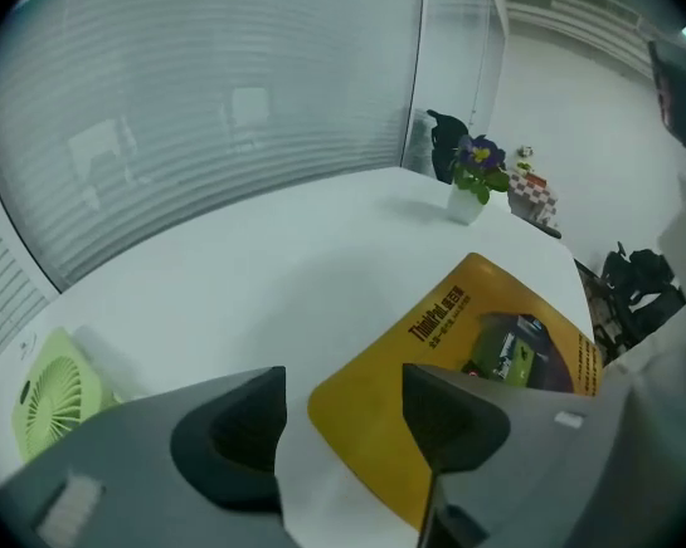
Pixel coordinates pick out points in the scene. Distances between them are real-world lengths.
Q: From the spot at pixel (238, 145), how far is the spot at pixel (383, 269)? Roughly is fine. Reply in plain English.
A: approx 0.37 m
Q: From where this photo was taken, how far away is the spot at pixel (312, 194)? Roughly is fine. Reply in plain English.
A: About 0.37 m.
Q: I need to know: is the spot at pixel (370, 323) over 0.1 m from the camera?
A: Yes
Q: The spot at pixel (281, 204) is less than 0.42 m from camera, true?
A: Yes
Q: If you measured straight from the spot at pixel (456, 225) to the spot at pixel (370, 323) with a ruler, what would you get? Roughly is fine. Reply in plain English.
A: Just about 0.27 m.
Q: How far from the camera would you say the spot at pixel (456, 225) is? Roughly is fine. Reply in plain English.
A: 0.31 m, roughly.
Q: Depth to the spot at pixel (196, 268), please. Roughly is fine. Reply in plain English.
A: It's about 0.20 m away.
